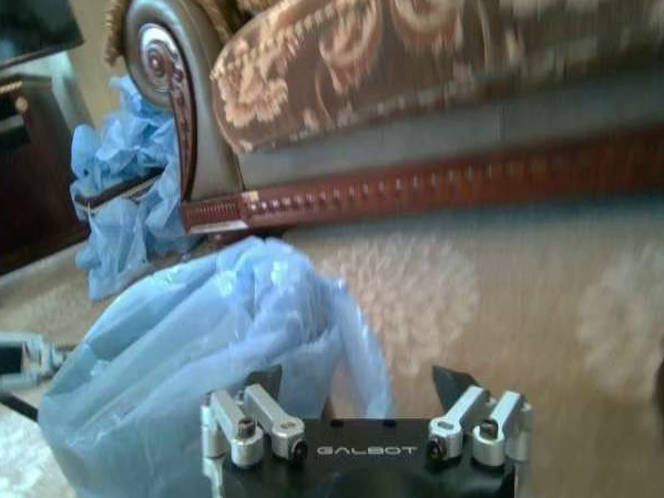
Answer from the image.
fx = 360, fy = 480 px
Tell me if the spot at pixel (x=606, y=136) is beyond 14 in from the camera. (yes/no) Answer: Yes.
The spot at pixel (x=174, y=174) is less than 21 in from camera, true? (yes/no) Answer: No.
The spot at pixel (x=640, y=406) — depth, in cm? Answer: 43.3 cm.
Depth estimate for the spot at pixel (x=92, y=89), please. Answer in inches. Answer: 83.3 in.
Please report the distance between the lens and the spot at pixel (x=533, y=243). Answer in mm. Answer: 746 mm.
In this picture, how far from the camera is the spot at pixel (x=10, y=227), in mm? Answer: 1757 mm.
